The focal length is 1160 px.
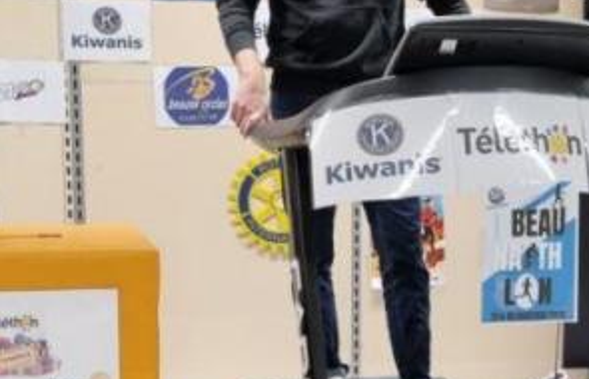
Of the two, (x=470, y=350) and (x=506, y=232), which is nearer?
(x=506, y=232)

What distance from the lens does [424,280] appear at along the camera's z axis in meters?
3.03

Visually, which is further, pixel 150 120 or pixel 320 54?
pixel 150 120

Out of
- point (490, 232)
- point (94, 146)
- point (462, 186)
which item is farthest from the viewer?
point (94, 146)

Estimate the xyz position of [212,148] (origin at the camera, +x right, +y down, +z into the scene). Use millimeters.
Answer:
(-305, -152, 4493)

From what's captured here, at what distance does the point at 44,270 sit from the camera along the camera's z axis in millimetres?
1676

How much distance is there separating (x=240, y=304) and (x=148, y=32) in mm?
1075

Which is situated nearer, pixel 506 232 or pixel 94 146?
pixel 506 232

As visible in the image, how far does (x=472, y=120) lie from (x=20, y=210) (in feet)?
8.80

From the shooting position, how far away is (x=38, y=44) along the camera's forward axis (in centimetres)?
438

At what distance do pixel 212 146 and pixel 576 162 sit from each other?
8.30ft

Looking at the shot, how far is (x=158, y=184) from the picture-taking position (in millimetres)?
4480

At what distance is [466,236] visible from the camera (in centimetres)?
462

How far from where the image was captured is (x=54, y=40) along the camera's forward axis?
4383 millimetres

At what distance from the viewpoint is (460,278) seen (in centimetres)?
462

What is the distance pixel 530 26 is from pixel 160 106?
2.42 metres

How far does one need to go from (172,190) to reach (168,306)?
17.4 inches

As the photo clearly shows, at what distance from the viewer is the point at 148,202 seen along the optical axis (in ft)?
14.7

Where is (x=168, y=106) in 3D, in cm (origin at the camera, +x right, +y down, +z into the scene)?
(-46, -31, 446)

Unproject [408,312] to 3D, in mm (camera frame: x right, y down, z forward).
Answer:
(300, 325, 3045)

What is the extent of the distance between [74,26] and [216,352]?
1.32 m

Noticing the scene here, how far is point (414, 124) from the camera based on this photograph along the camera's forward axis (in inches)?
82.6

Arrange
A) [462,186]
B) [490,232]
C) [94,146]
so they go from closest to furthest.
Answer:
[462,186] → [490,232] → [94,146]
